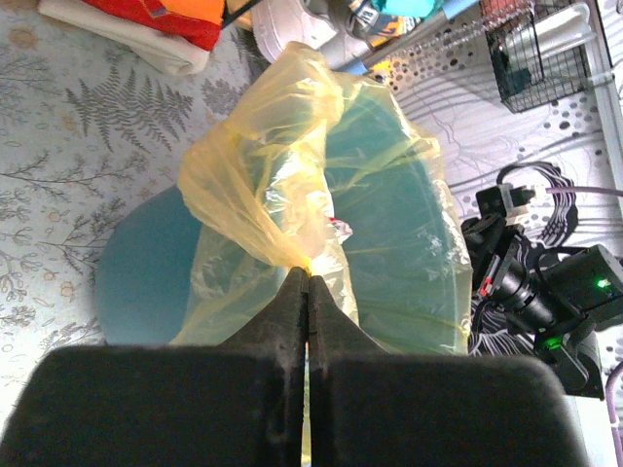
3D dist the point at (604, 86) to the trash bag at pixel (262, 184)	77.0 cm.
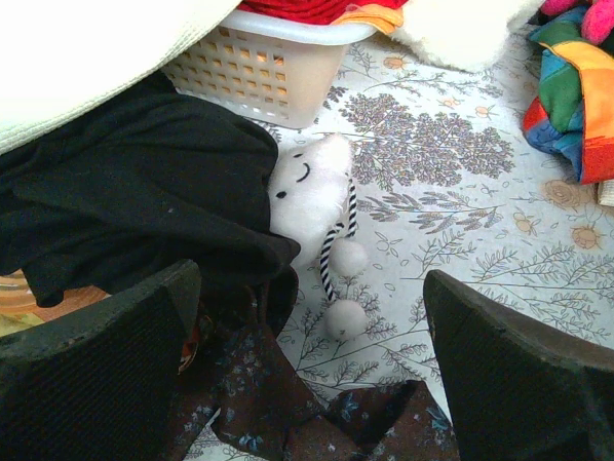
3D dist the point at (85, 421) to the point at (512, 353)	8.9 cm.
